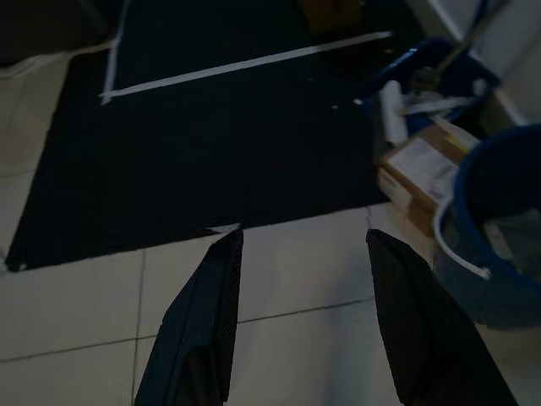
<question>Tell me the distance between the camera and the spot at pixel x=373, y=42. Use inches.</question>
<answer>43.4 inches or so.</answer>
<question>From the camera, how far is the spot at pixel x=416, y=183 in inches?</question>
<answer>Looks like 27.7 inches.</answer>
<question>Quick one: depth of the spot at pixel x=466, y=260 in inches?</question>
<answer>19.9 inches from the camera.</answer>
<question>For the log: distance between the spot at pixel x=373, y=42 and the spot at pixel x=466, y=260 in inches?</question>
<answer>roughly 33.2 inches</answer>
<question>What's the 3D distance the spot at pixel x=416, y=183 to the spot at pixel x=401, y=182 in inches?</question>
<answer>Approximately 1.3 inches.</answer>
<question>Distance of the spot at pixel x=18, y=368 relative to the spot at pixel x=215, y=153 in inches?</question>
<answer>I get 27.2 inches.</answer>
